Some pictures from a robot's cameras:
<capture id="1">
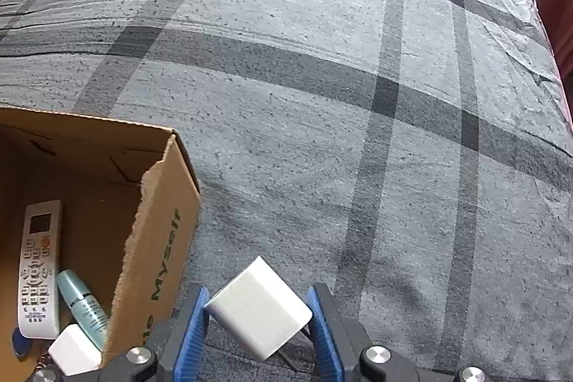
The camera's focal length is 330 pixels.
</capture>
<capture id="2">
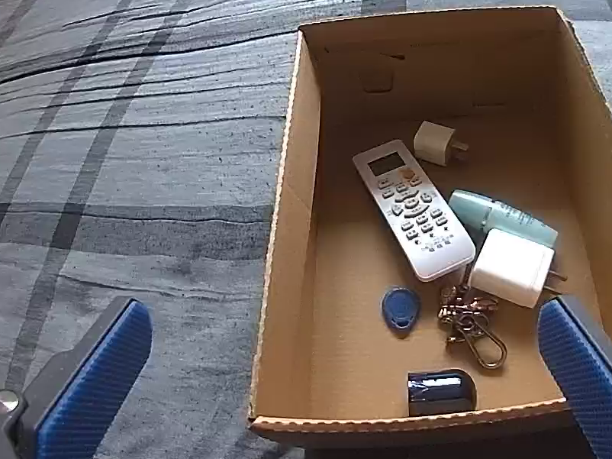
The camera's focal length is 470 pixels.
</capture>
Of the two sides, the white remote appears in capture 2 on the right.
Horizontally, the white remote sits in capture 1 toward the left.
